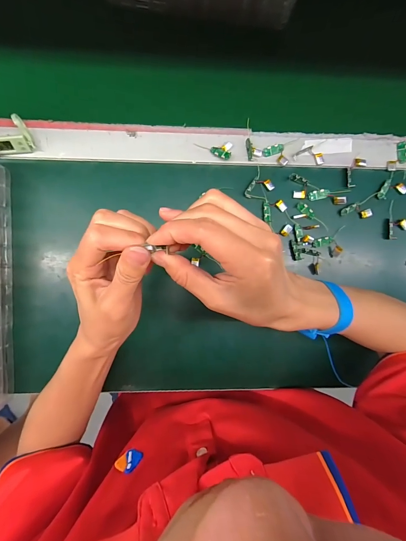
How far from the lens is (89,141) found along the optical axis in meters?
0.368

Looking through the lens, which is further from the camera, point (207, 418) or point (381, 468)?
point (207, 418)

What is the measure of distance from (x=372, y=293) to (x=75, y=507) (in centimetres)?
35.7

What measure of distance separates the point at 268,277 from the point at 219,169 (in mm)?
243

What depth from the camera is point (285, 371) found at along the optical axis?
0.369 metres

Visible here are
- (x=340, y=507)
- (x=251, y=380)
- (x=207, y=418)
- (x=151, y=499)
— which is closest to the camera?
(x=340, y=507)

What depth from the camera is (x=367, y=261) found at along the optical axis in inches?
15.25

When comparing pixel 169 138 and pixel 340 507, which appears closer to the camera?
pixel 340 507

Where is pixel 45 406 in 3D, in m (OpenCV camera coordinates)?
(-0.169, 0.145, 0.305)

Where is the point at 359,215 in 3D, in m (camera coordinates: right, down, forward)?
(0.212, -0.075, 0.386)

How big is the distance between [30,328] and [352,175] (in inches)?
18.70

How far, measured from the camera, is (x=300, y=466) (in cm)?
21.7

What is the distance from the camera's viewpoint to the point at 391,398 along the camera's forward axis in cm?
27.1

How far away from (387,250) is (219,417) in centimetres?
31.3

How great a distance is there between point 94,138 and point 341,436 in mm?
439

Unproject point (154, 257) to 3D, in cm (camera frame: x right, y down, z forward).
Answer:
(-3.5, -0.9, 20.2)

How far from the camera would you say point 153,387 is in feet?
1.221

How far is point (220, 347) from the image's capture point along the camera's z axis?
37.3 centimetres

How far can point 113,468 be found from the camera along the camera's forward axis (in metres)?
0.279

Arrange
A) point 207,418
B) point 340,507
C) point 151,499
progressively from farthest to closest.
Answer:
point 207,418 → point 151,499 → point 340,507

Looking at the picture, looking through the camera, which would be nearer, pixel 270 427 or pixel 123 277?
pixel 123 277

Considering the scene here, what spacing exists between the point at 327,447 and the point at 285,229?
24.6 centimetres

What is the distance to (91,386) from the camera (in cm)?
29.3
